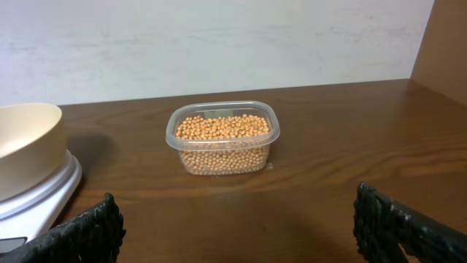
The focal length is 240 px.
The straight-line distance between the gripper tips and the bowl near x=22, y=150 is 27.6 cm.
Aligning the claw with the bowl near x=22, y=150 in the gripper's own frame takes 22.7 cm to the left and 5.4 cm down.
